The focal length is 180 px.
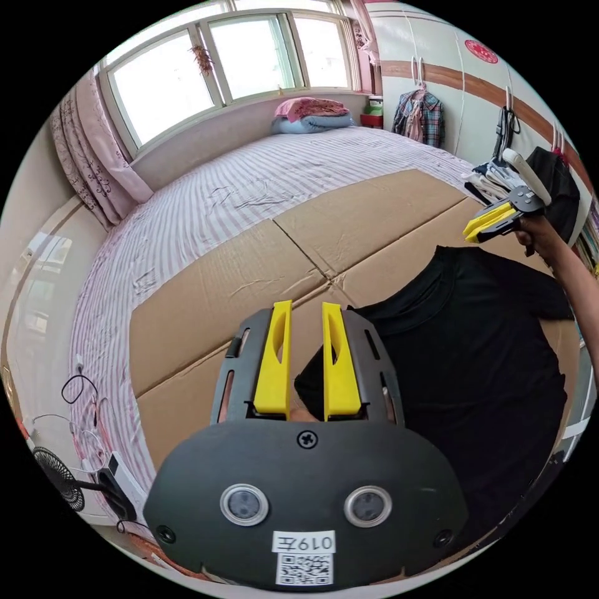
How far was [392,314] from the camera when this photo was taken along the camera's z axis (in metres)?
0.465

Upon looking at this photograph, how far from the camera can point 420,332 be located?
233 millimetres
